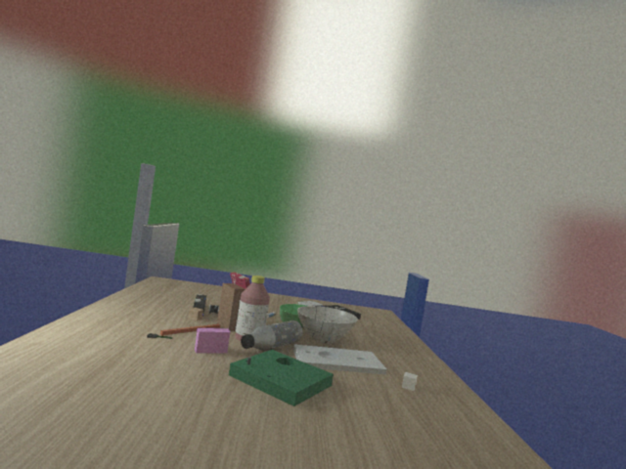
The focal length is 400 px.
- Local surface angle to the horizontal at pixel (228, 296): 89 degrees
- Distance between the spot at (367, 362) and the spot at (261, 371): 0.277 metres
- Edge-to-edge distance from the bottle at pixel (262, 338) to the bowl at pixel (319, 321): 0.021 metres
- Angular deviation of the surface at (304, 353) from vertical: 89 degrees
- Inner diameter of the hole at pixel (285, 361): 0.039 metres
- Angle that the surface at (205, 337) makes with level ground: 90 degrees
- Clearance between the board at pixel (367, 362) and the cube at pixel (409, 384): 0.046 metres
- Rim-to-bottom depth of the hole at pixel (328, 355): 0.008 metres
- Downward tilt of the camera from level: 3 degrees
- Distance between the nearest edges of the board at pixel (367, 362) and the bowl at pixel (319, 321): 0.043 metres
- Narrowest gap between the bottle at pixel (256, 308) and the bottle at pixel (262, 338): 0.008 metres
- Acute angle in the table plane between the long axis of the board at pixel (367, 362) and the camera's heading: 80 degrees
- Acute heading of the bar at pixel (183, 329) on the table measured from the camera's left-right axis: 47 degrees
